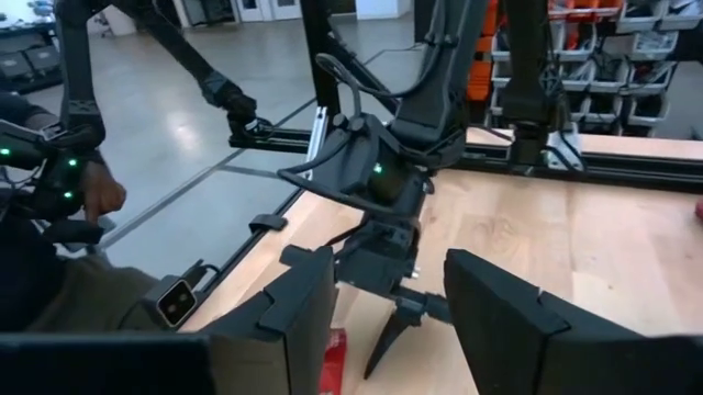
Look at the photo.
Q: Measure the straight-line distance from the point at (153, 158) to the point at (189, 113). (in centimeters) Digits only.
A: 97
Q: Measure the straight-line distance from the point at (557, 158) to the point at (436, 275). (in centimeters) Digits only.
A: 31
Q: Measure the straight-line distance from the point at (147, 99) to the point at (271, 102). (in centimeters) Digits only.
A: 199
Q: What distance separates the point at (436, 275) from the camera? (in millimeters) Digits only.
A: 444
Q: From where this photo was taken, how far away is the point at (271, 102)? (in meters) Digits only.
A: 3.23
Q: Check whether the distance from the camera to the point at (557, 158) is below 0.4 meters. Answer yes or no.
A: no
